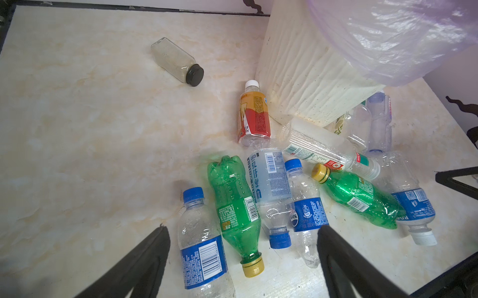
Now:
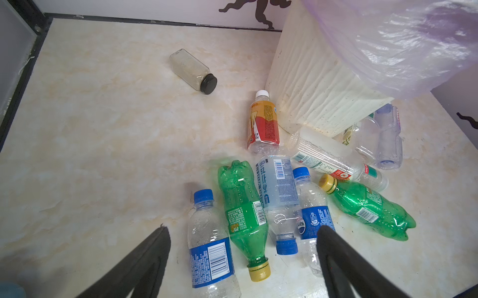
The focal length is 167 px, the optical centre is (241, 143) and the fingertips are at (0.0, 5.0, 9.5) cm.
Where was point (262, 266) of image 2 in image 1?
[256, 262]
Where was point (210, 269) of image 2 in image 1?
[202, 269]
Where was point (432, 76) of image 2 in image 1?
[426, 61]
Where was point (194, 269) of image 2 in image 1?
[186, 270]
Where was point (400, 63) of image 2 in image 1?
[394, 48]
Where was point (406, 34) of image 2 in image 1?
[400, 16]
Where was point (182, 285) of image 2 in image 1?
[176, 286]
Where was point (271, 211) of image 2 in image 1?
[263, 205]
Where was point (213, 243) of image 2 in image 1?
[204, 243]
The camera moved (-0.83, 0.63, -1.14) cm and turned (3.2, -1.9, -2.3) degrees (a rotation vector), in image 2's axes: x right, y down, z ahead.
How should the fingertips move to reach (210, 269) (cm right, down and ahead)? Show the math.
Same point in image 1: (202, 269)
Lens distortion: small
Corrected for the turn = (202, 269) rotated by (-3.2, 1.9, 2.3) degrees = (201, 282)
Disparity in y = 282 - 269 = 13 px
Pixels from centre = 282 - 143 = 139 px
Depth = (focal length * move down - pixels from centre * move ahead) / disparity = (167 * 0.63 - 139 * (-1.14)) / 13 = (105.21 - (-158.46)) / 13 = 263.67 / 13 = 20.3 cm
Right of the camera ≈ -3.7 cm
Down from the camera ≈ 14.4 cm
Offset = (right, down, depth) - fingertips = (-3.7, 14.4, 20.3) - (0.0, 5.0, 9.5) = (-3.7, 9.4, 10.8) cm
Between the fingers? no
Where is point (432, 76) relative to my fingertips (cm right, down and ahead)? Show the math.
Same point in image 1: (426, 61)
Lens distortion: small
Corrected for the turn = (426, 61) rotated by (-3.2, 1.9, 2.3) degrees = (437, 77)
Disparity in x = 437 - 432 = 5 px, too small to triangulate
Estimated depth ≈ 18.5 cm
Right of the camera ≈ 21.3 cm
Down from the camera ≈ -6.9 cm
Offset = (right, down, depth) - fingertips = (21.3, -6.9, 18.5) - (0.0, 5.0, 9.5) = (21.3, -11.9, 9.0) cm
Between the fingers? no
